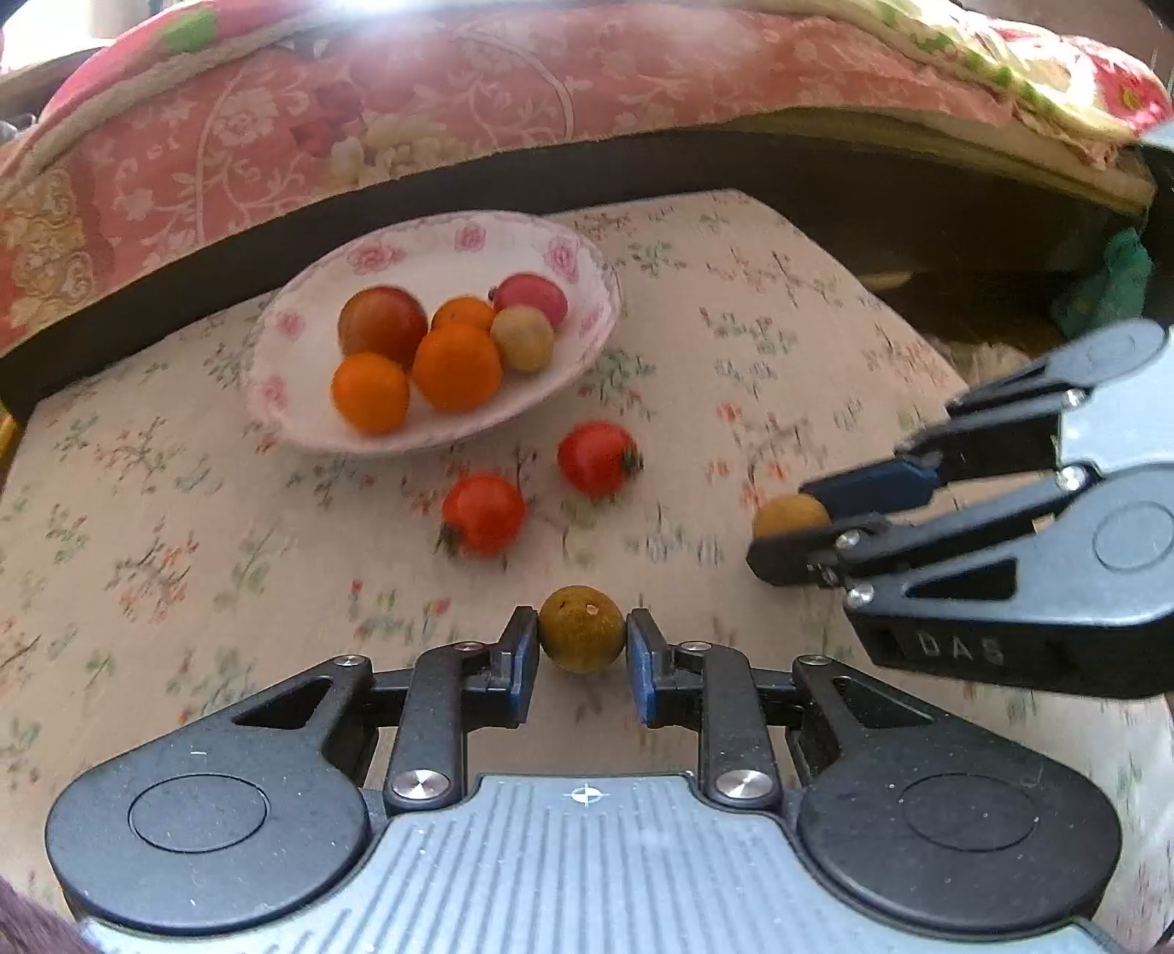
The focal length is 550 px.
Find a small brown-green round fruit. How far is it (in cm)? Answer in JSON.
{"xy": [581, 636], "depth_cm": 13.9}
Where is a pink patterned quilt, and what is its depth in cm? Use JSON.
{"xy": [367, 132], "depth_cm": 26.0}
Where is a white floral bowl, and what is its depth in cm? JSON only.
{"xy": [587, 293], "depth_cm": 24.7}
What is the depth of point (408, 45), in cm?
23.5
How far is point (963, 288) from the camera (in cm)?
57.0
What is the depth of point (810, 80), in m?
0.310
